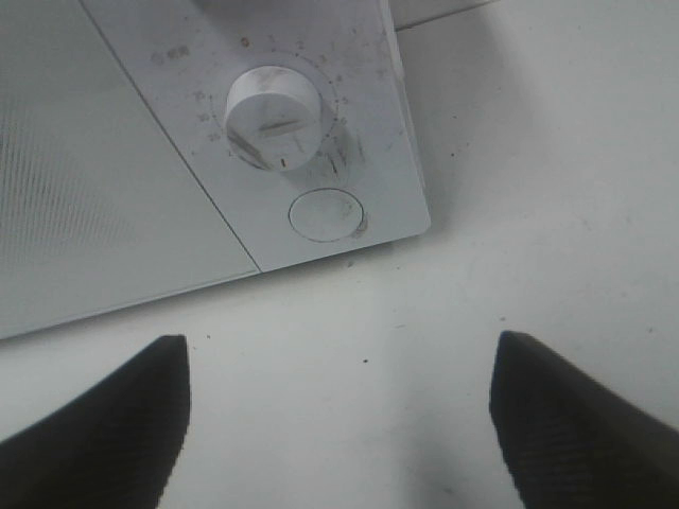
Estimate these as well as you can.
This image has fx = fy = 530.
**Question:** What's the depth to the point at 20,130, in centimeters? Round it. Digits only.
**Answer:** 21

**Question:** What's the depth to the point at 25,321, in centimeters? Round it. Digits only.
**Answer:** 30

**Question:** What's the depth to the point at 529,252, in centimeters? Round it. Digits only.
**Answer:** 26

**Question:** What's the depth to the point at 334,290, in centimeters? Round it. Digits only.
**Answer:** 28

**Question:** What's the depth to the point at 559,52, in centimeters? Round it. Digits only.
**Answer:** 36

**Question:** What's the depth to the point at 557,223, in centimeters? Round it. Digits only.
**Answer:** 26

